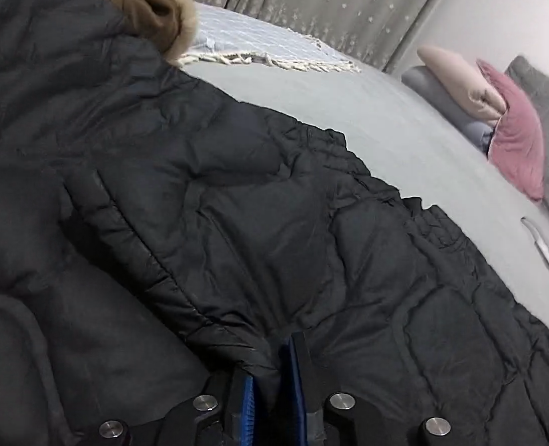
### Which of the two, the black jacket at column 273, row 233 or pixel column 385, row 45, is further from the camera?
pixel column 385, row 45

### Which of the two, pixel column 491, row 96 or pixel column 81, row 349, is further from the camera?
pixel column 491, row 96

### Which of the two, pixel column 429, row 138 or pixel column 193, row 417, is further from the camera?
pixel column 429, row 138

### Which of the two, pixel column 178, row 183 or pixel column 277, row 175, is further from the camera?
pixel column 277, row 175

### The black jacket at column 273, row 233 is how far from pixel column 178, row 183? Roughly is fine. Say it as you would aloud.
five centimetres

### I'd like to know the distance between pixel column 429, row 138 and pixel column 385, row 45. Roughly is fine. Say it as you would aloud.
one hundred eighty-eight centimetres

